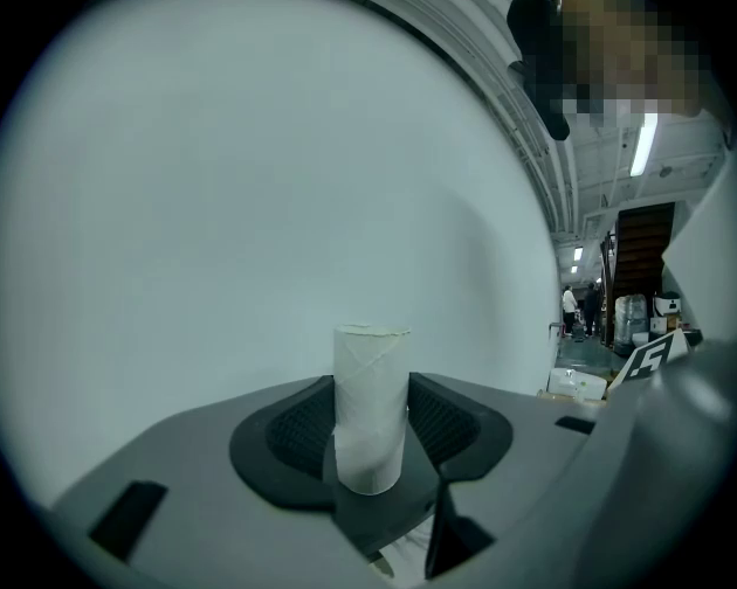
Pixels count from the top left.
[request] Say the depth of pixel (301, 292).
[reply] roughly 4.8 in
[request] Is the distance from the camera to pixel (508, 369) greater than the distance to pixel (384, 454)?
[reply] yes
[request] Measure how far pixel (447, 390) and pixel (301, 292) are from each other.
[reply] roughly 4.2 in
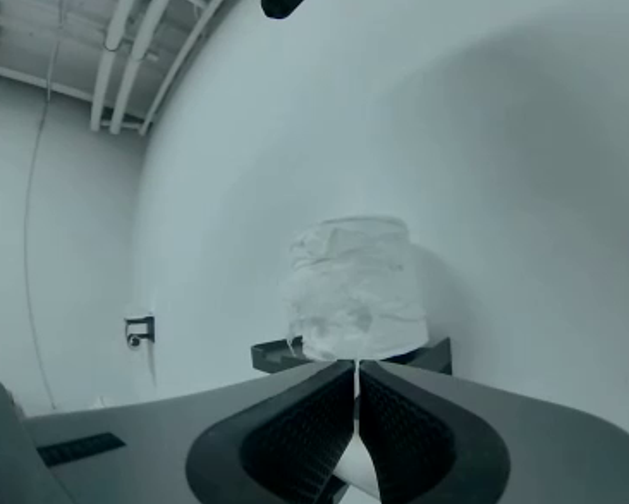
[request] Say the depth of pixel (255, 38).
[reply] roughly 24.2 in
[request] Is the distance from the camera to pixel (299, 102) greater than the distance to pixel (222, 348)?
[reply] no
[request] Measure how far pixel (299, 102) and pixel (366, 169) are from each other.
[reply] roughly 8.2 in
